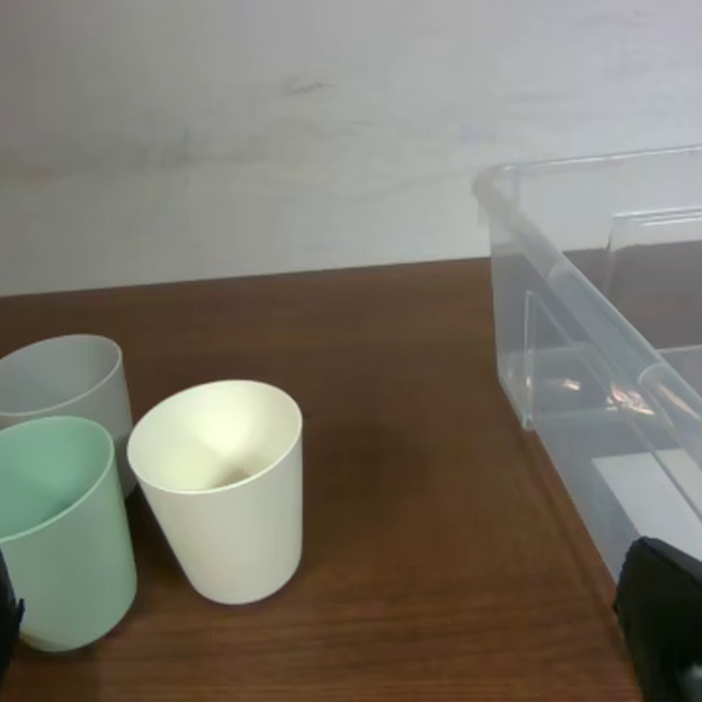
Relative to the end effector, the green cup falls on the left.
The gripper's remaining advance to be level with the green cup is 0.169 m.
